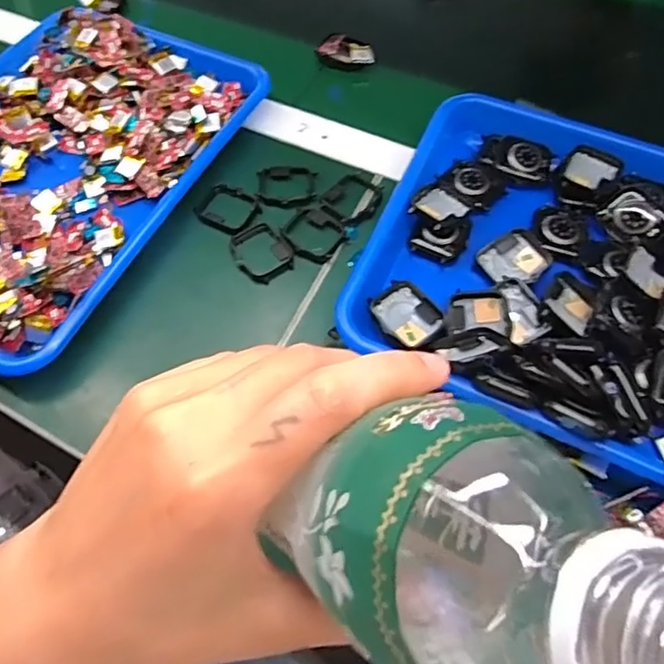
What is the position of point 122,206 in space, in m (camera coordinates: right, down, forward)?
(-0.163, -0.097, 0.438)

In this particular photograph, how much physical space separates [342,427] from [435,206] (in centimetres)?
30.3

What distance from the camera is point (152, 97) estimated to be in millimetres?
468

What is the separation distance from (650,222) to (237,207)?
0.944ft

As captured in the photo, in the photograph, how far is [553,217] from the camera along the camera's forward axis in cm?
43.3

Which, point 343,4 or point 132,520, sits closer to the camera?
point 132,520

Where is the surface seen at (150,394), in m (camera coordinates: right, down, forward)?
(-0.057, 0.019, 0.184)

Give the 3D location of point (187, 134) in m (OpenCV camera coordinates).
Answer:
(-0.117, -0.161, 0.455)

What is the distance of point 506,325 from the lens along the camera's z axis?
0.39m

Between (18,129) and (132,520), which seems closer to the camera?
(132,520)

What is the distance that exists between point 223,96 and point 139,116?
0.241 feet

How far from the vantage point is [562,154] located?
45.4 centimetres

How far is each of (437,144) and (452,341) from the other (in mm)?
160

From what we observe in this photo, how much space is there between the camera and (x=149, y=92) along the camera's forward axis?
471mm

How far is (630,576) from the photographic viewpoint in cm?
10.6

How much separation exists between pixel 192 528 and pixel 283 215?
0.32 m

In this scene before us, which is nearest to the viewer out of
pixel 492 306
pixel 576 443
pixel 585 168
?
pixel 576 443

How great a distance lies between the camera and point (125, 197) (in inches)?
17.38

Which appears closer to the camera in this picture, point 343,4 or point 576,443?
point 576,443

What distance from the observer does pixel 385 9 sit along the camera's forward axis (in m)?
1.20

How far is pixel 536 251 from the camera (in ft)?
1.37

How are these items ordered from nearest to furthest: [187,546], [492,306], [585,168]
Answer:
1. [187,546]
2. [492,306]
3. [585,168]

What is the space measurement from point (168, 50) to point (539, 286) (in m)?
0.37
